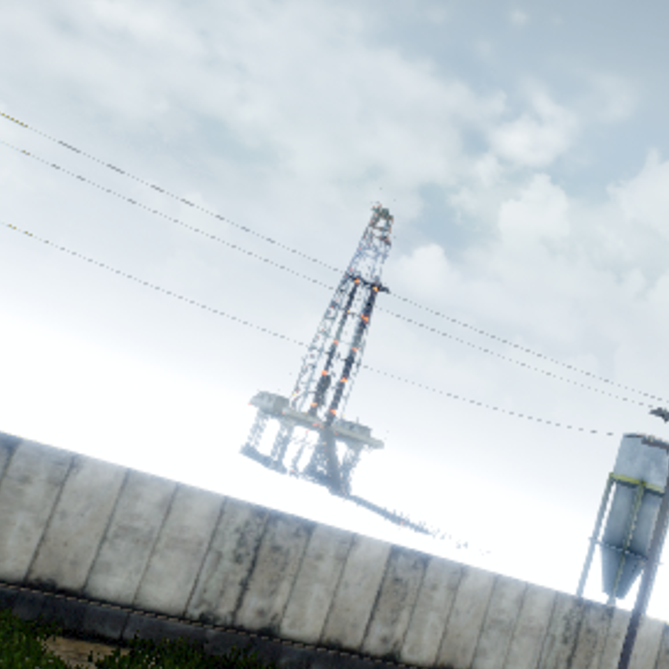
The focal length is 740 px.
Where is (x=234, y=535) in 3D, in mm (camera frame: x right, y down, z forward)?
(-2351, 4875, 18323)

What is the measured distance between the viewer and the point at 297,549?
62.3ft

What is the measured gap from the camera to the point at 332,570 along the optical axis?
19.4 metres

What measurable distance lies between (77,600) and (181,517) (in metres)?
2.75

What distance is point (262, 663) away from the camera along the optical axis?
18627 mm

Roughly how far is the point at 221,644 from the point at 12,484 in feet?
20.4

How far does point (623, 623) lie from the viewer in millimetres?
23540

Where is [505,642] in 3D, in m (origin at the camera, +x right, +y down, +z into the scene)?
(5.07, 8.97, 21.66)

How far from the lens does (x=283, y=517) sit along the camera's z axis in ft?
61.7

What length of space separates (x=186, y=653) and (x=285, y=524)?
3661 mm

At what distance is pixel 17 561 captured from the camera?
16413 mm

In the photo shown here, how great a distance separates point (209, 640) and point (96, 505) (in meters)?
4.31

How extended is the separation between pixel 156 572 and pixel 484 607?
375 inches

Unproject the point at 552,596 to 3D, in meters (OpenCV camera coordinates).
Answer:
(6.65, 7.90, 22.33)

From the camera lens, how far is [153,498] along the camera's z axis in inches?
690

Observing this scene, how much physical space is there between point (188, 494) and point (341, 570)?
4629 mm

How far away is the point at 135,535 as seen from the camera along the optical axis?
17.4 metres

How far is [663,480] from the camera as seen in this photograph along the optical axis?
158 feet

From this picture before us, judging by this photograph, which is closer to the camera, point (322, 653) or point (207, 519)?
point (207, 519)

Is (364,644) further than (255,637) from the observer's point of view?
Yes
